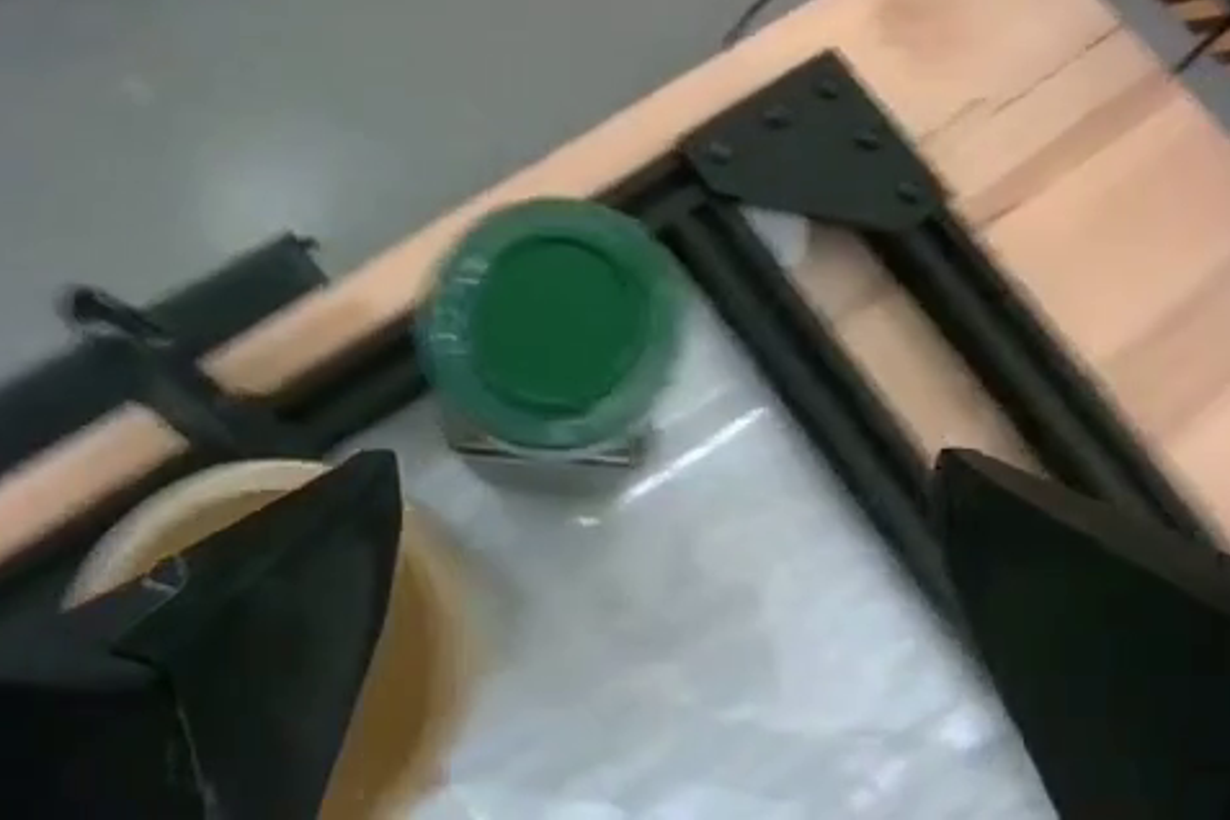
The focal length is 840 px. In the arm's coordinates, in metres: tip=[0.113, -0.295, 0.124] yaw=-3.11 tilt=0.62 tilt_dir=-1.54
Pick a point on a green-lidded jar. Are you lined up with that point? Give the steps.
Green-lidded jar: at (550, 308)
Spot straight below the gripper: (641, 543)
Gap right in the picture ~ -0.021 m
Gap up in the picture ~ 0.037 m
Picture right, in the arm's axes = (cos(yaw), sin(yaw)) = (cos(-3.11), sin(-3.11)) = (-1.000, -0.032)
Picture up, in the arm's axes = (-sin(yaw), cos(yaw)) = (0.032, -1.000)
Move = gap right * picture right + gap up * picture up = -0.021 * (-1.000, -0.032) + 0.037 * (0.032, -1.000) = (0.022, -0.036) m
New position = tip + move = (0.113, -0.295) + (0.022, -0.036) = (0.135, -0.331) m
Distance to move = sqrt(0.022**2 + (-0.036)**2) = 0.042 m
Lined up (within 0.02 m)? 0.042 >= 0.02, so no
